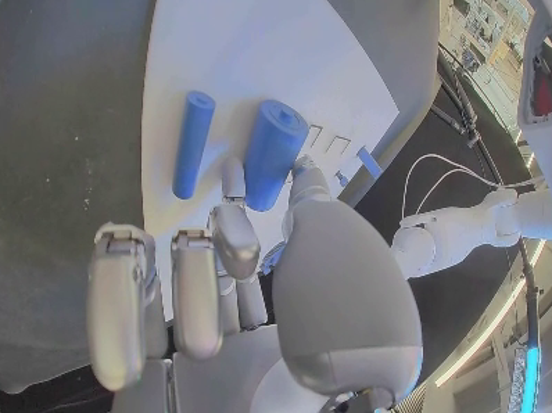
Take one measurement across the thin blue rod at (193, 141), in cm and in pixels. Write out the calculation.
Real span ≈ 5.0 cm
Edge pixels: (184, 199), (201, 94)
Span in pixels = √((201 − 184)² + (199 − 94)²) = 106 px
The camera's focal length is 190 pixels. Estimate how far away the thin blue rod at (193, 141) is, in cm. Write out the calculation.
Distance = focal length × real span ÷ span in pixels = 190 × 5.0 ÷ 106 = 9.0 cm
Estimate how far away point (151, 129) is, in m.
0.08
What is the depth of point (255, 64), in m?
0.09
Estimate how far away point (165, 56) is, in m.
0.06
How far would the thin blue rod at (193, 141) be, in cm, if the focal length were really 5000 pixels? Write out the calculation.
Distance = focal length × real span ÷ span in pixels = 5000 × 5.0 ÷ 106 = 235.8 cm
